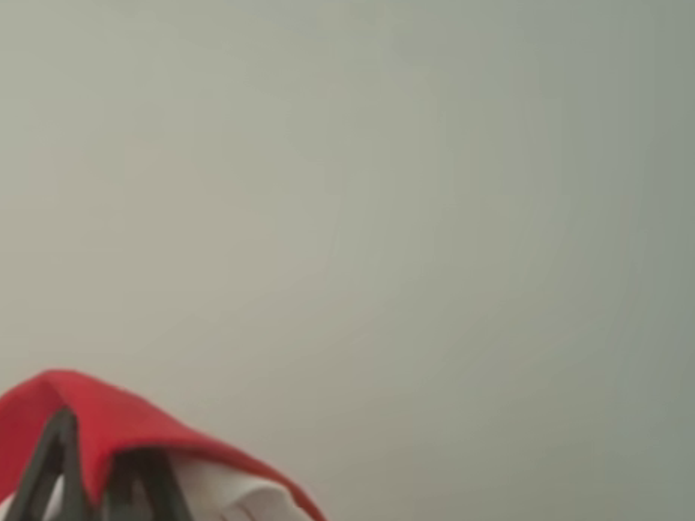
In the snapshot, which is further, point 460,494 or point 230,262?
point 460,494

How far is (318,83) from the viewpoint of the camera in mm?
314

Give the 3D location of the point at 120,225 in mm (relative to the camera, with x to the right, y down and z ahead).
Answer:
(-96, -16, 312)

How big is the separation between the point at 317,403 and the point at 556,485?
0.392ft

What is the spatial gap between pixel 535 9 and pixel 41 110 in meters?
0.197

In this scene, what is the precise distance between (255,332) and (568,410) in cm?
14.5

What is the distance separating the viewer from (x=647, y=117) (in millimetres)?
341

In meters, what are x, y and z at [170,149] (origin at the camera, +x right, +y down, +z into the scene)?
(-0.073, -0.047, 0.308)

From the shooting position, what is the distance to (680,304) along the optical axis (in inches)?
14.32

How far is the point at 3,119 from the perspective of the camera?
29.3 cm

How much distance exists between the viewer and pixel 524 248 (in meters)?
0.346

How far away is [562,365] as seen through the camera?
362 mm

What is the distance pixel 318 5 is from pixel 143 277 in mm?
130

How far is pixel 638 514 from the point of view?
0.387 meters

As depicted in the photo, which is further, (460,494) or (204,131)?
(460,494)

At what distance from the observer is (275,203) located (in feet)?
1.058

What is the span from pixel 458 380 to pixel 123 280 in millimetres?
157

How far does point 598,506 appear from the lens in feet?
1.258

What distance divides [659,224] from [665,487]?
0.126 m

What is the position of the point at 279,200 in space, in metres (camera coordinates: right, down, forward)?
(-0.029, -0.025, 0.322)
